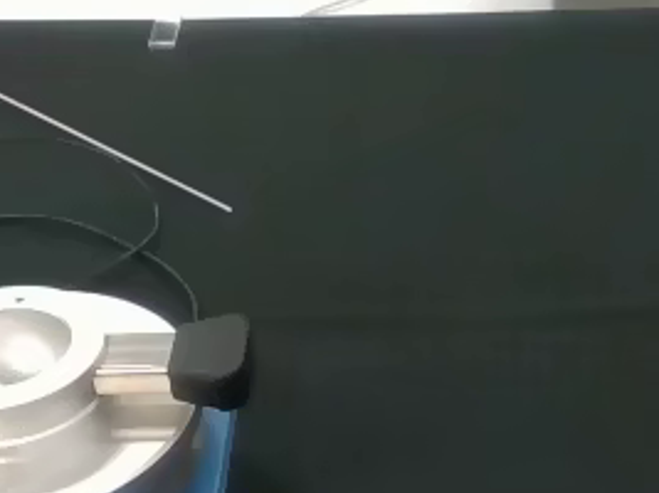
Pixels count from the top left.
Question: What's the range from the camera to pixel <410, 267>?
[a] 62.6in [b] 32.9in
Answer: b

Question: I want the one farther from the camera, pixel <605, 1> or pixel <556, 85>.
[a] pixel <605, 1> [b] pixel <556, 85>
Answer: a

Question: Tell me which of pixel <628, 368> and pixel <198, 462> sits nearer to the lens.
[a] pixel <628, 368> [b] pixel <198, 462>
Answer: b

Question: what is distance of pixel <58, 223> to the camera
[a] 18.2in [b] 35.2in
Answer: b

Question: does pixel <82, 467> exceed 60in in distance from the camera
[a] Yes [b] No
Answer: b

